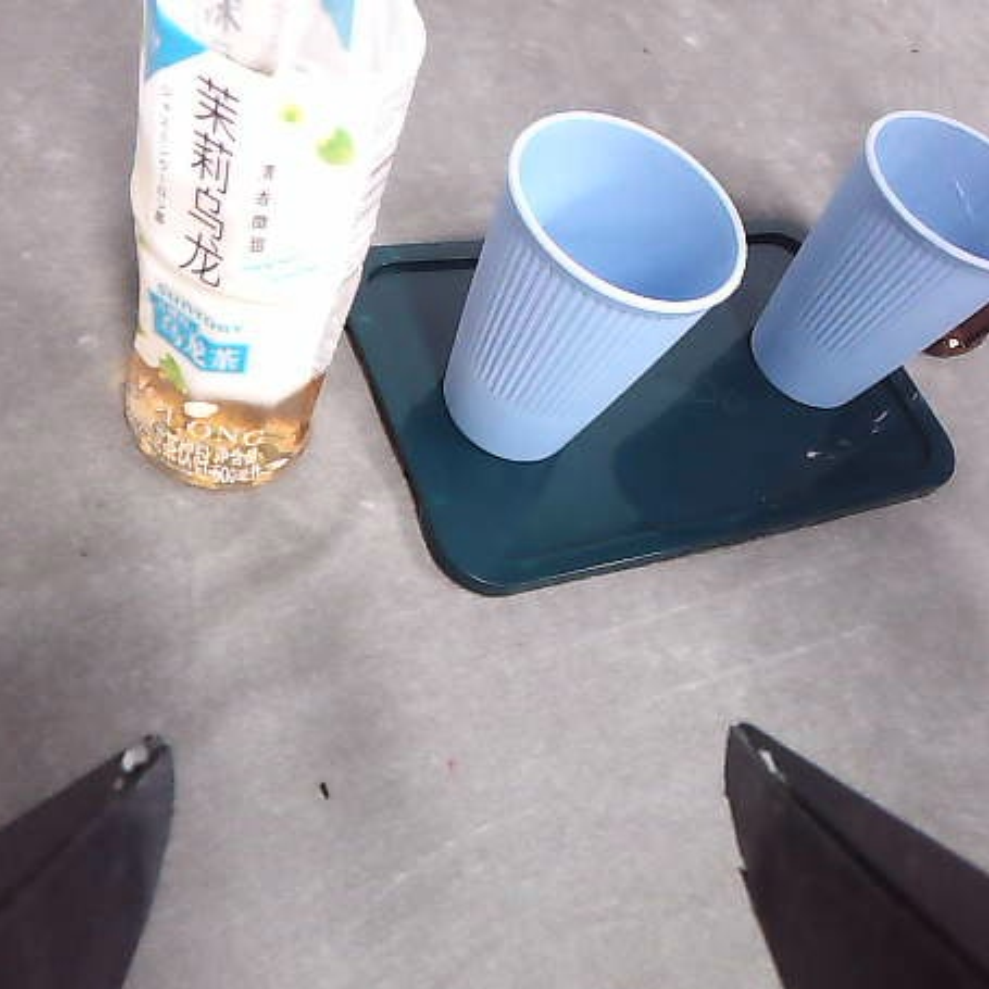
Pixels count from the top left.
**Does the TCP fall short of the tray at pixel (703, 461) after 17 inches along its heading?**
nope

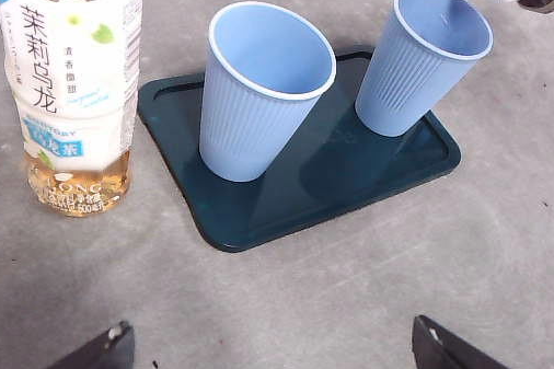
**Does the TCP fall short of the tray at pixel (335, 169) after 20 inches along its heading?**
nope

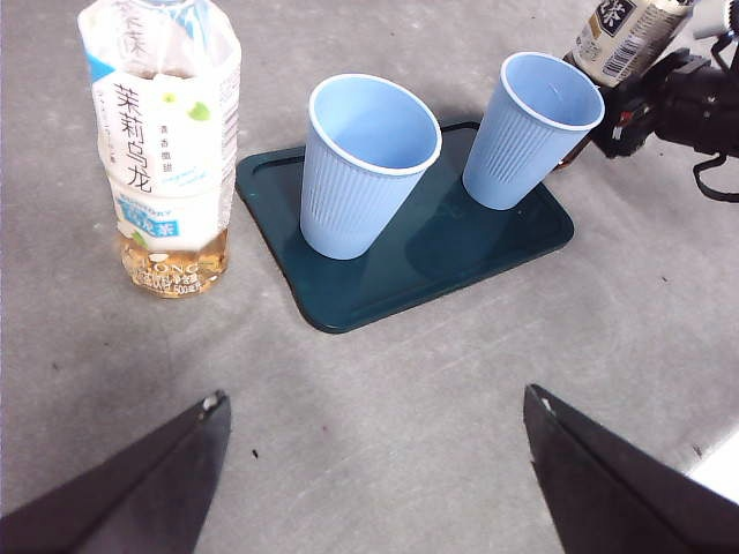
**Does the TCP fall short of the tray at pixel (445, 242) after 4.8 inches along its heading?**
yep

